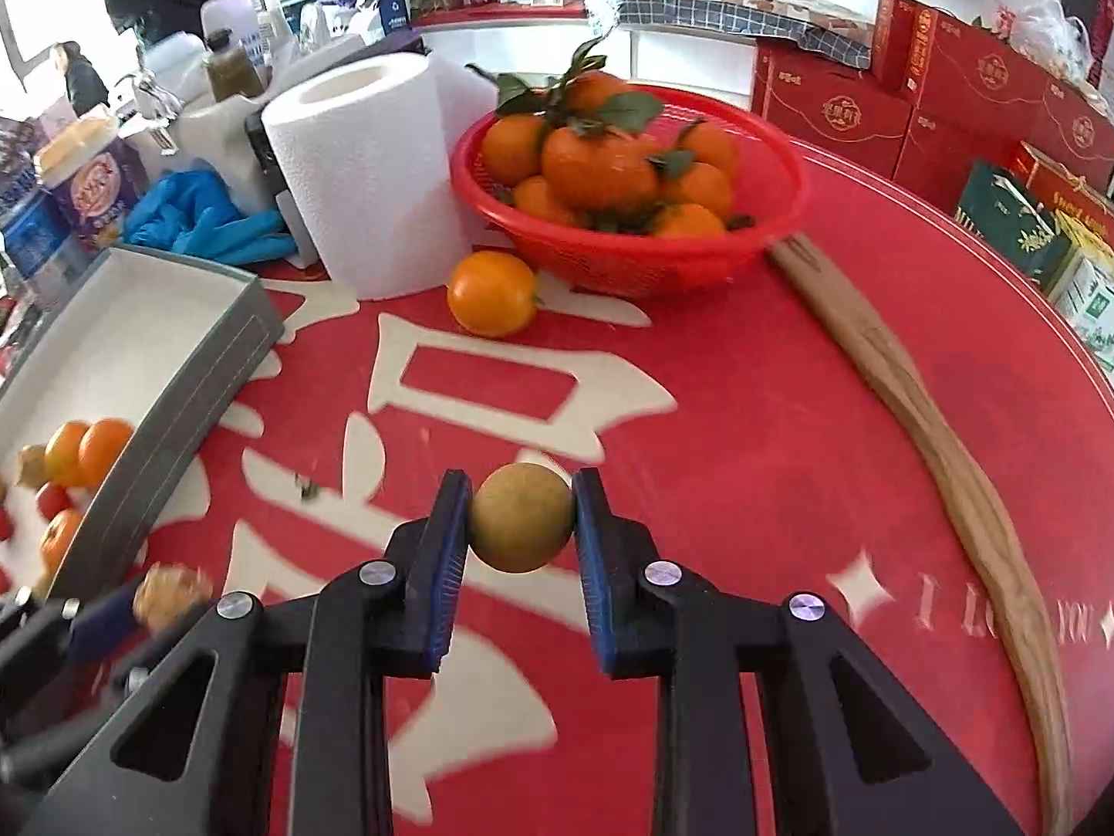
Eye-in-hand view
Input: With respect to the orange at column 493, row 287, what is the relative position of the small tan round fruit at column 523, row 513 along the camera's left/right, up/down and forward/back axes?
Output: 0.4 in right / 2.4 in down / 3.2 in back
Input: Would a 0.71 in gap between the fingers be wide enough for the orange at column 493, row 287? Write 1 for yes and 0 for no.
Output: 0
